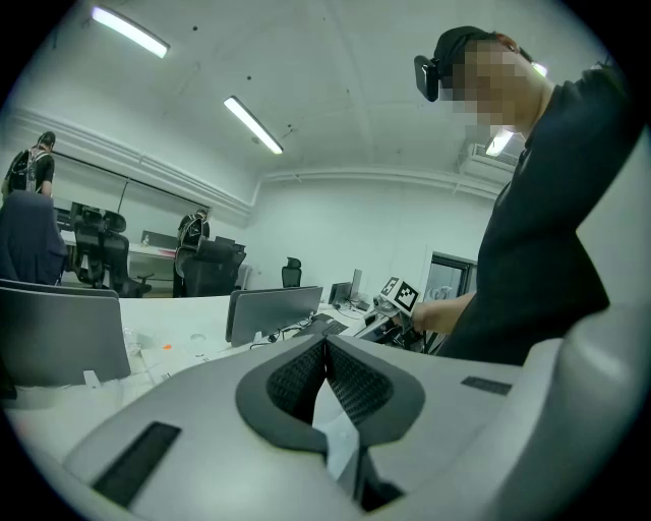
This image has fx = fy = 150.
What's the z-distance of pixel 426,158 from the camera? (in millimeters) approximately 2167 mm
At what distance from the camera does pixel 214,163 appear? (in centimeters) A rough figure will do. approximately 239 cm
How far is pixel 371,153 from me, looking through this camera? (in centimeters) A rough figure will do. approximately 245 cm
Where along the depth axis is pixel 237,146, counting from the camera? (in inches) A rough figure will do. approximately 106 in
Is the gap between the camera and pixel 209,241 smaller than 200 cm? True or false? true
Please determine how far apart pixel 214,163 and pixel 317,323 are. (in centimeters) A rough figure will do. approximately 351 cm
